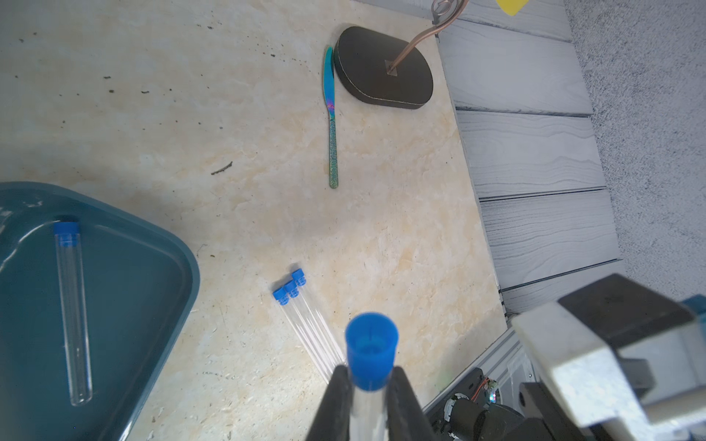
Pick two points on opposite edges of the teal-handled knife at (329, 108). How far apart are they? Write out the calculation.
Physical size ≈ 22.1 cm
Opposite edges: (326, 48), (333, 188)
Apparent size = √((333 - 326)² + (188 - 48)²) = 140 px
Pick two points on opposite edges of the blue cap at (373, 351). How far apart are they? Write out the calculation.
Physical size ≈ 1.4 cm
Opposite edges: (347, 351), (395, 351)
Apparent size = 395 - 347 = 48 px
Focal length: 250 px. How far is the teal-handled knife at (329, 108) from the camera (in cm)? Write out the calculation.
Depth = focal length × physical size / apparent size = 250 × 22.1 / 140 = 39.5 cm
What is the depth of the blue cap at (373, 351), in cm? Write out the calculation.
Depth = focal length × physical size / apparent size = 250 × 1.4 / 48 = 7.3 cm
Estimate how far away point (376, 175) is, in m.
0.444
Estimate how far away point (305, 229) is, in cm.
36.3
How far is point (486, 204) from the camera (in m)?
0.626
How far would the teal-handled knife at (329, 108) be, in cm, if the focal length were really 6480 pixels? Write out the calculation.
Depth = focal length × physical size / apparent size = 6480 × 22.1 / 140 = 1022.9 cm
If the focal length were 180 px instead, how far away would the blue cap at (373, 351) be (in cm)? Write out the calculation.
Depth = focal length × physical size / apparent size = 180 × 1.4 / 48 = 5.2 cm
